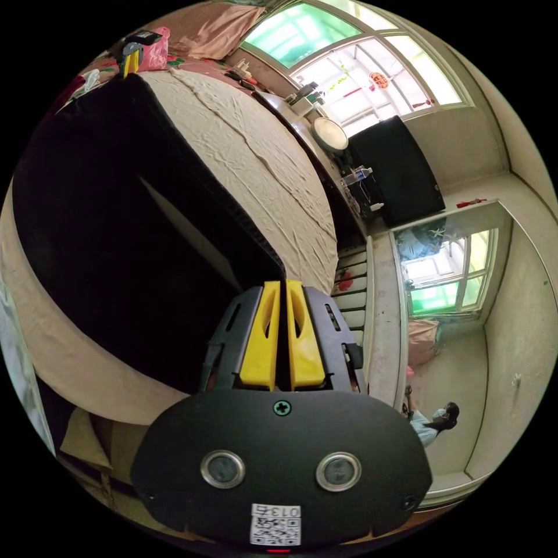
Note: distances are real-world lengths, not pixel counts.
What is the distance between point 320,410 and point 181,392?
317mm

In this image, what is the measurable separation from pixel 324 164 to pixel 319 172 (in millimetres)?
82

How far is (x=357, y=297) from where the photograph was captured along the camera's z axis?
3.309 ft

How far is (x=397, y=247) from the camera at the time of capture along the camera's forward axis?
3.554ft

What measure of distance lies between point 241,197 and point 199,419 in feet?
1.62

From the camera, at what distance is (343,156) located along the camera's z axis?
3.871 feet

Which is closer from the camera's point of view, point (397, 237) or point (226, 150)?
point (226, 150)

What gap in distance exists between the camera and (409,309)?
84.2 centimetres

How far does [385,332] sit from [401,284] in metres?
0.34

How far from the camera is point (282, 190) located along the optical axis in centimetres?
57.1

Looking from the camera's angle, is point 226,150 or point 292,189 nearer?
point 226,150

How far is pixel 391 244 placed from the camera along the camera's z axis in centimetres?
112.8

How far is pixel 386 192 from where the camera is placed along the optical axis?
3.695ft

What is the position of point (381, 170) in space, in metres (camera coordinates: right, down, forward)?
(0.870, -0.979, 1.040)

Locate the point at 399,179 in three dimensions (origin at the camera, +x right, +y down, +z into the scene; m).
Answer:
(1.016, -0.891, 0.996)

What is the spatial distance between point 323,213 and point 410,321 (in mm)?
832

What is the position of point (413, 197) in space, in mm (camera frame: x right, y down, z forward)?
(1148, -740, 1007)

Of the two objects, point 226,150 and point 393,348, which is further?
point 393,348

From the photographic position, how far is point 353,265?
3.997ft

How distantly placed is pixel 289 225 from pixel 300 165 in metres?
0.47

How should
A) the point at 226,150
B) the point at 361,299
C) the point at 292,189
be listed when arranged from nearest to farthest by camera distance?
the point at 226,150 → the point at 292,189 → the point at 361,299

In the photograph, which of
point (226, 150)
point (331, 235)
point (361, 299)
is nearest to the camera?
point (226, 150)

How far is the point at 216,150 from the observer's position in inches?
14.95
